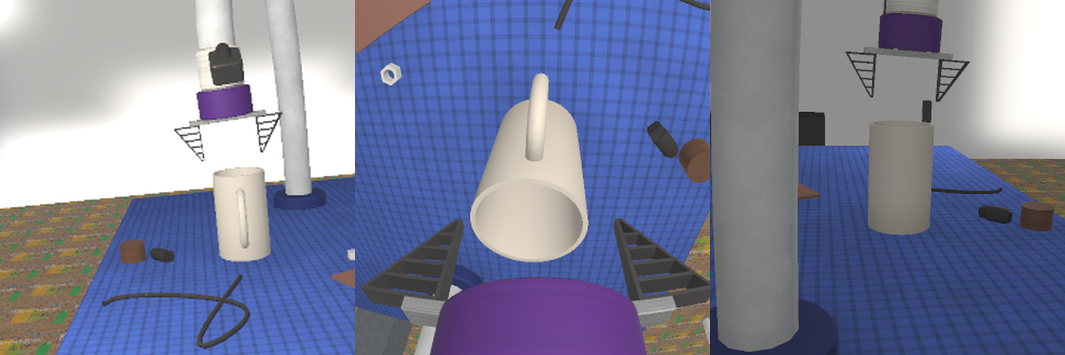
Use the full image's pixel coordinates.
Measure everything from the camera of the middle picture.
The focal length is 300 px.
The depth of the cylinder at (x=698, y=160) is 23.4 centimeters.
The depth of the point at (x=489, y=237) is 18.4 centimeters.
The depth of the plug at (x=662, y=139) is 23.2 centimeters.
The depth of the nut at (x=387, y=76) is 22.8 centimeters.
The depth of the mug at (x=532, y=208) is 22.6 centimeters.
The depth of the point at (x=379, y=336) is 158.1 centimeters.
